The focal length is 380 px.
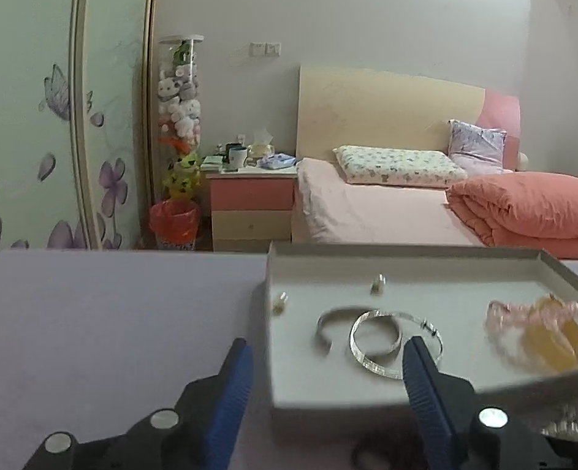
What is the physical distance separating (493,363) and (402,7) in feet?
7.535

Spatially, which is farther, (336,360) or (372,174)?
(372,174)

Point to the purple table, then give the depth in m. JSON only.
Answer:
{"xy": [54, 346], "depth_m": 0.256}

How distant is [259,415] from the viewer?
214mm

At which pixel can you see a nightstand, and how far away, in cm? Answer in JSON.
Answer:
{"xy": [250, 204], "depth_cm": 196.9}

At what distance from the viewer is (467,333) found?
0.950 ft

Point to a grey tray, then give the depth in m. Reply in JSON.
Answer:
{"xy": [341, 386], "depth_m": 0.236}

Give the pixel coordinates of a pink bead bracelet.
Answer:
(511,319)

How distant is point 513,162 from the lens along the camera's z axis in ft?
7.172

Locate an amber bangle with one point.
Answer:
(556,348)

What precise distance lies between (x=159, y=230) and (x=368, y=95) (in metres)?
1.385

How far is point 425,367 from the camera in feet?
0.298

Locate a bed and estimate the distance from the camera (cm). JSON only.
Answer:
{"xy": [392, 217], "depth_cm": 142.2}

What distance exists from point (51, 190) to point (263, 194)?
3.571ft

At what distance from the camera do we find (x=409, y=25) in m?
1.964

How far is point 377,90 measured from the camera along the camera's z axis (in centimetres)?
205.5

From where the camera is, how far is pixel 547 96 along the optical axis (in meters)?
2.136

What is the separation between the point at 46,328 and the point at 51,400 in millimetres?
92

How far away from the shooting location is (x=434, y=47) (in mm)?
2016

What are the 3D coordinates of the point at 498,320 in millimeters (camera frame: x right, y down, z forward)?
(179, 73, 282)

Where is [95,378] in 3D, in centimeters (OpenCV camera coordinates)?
(-14.2, 9.9, 23.1)

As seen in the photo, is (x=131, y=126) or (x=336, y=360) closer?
(x=336, y=360)

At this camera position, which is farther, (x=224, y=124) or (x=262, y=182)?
(x=224, y=124)
